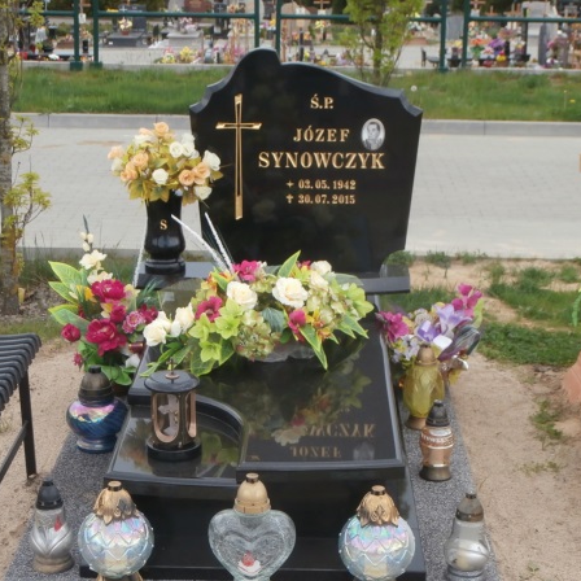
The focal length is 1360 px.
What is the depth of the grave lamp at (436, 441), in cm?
381.1
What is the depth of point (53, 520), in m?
3.245
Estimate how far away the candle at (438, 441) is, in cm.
381.1
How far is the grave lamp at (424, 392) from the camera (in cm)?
417.4
